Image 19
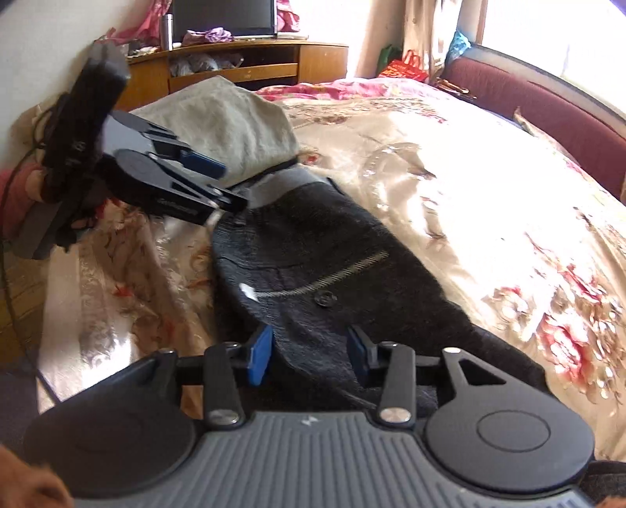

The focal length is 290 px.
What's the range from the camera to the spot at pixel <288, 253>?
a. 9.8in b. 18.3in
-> a. 9.8in
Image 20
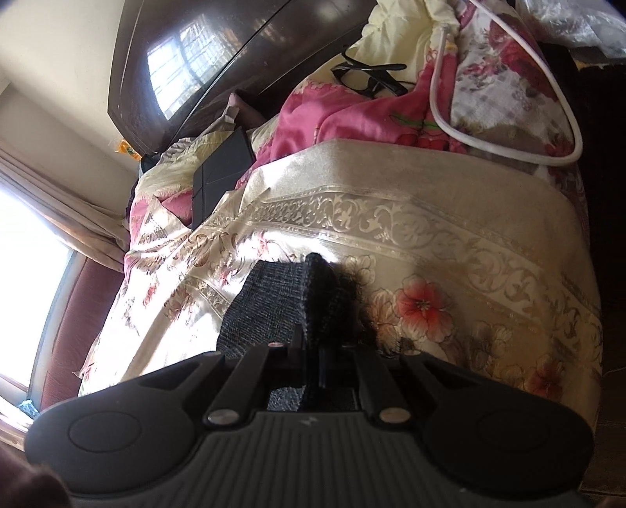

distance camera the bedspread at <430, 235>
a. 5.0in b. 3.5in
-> a. 5.0in
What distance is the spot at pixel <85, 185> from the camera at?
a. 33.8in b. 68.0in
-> b. 68.0in
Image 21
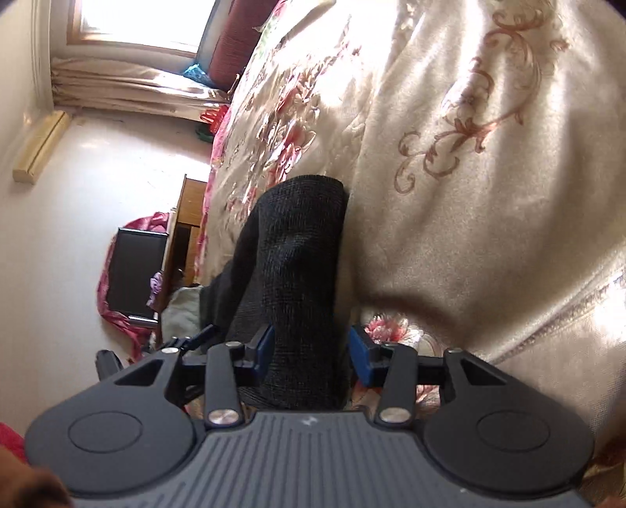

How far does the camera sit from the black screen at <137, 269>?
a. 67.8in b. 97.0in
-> a. 67.8in
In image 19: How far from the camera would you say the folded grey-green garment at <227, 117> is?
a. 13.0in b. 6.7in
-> a. 13.0in
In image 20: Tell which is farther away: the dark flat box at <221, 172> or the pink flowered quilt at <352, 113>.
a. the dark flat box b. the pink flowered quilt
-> a. the dark flat box
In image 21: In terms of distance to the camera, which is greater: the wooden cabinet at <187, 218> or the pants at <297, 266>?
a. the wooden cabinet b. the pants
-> a. the wooden cabinet
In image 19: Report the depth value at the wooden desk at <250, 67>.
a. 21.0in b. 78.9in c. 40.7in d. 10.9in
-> c. 40.7in
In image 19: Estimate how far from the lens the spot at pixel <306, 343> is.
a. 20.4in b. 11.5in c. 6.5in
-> c. 6.5in
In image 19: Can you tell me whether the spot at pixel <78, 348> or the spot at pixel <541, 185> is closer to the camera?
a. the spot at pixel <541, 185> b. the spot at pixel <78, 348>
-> b. the spot at pixel <78, 348>
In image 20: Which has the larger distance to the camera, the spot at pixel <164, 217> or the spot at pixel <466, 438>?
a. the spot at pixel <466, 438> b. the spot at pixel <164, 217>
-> b. the spot at pixel <164, 217>
